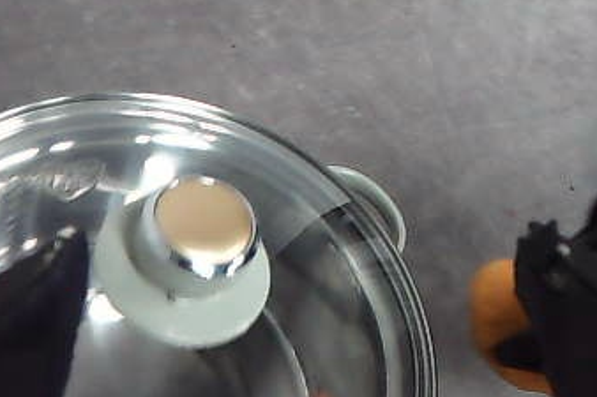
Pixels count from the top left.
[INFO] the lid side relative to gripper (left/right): Left
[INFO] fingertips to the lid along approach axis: 25.8 cm
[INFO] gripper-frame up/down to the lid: 23.0 cm down
